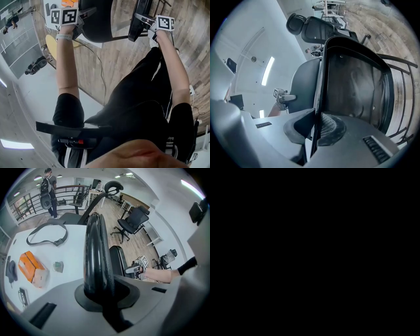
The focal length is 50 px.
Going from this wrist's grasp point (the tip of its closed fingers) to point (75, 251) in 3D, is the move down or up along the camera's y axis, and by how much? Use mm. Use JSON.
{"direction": "up", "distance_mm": 50}

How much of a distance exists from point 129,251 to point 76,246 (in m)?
1.457

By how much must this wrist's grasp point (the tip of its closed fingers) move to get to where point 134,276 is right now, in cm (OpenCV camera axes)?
(18.3, 11.0, 15.6)

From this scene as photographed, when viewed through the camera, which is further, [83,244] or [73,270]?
[83,244]

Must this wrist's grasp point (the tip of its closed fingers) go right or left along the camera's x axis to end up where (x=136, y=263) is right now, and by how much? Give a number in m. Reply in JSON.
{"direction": "right", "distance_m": 0.206}

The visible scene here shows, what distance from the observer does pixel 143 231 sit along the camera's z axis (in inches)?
98.43

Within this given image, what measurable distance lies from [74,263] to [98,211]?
2.552 m

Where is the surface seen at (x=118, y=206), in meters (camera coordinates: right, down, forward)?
(1.199, -3.991, 3.465)

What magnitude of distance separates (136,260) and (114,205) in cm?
467.6

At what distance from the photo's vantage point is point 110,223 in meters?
1.687

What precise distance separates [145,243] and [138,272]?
96.97 inches

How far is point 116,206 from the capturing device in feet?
10.392

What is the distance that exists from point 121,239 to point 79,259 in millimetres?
1484

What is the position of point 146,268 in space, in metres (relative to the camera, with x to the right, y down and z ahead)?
(0.267, 0.117, 0.253)

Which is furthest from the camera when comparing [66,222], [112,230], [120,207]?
[120,207]

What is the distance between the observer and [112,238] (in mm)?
1392

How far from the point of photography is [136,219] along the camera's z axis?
114.3cm

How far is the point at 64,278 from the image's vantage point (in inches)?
5.99

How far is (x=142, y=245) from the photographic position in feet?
5.752

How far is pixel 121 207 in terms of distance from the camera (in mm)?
3478

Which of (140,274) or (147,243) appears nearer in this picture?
(140,274)

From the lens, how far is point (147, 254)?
1.624 metres

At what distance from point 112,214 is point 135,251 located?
6.771ft

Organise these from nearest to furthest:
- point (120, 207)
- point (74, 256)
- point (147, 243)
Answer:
point (74, 256)
point (147, 243)
point (120, 207)

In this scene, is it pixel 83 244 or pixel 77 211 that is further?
pixel 77 211

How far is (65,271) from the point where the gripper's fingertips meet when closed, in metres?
0.182

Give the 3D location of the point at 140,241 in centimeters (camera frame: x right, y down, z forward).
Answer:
(158.3, -39.7, 186.0)
